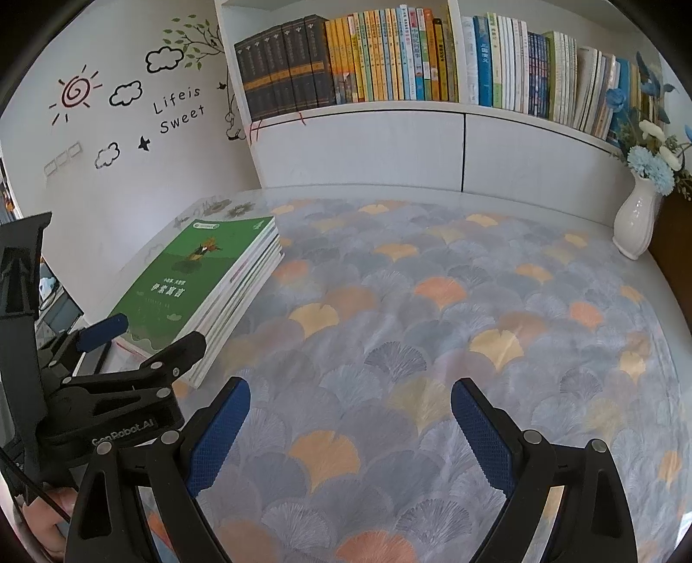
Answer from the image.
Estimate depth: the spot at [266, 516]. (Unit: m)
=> approximately 0.158 m
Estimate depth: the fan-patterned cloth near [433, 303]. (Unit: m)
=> approximately 0.287 m
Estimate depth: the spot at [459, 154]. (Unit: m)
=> approximately 0.434 m
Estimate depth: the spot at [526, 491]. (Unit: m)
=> approximately 0.043 m
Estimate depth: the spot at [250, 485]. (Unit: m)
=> approximately 0.176 m
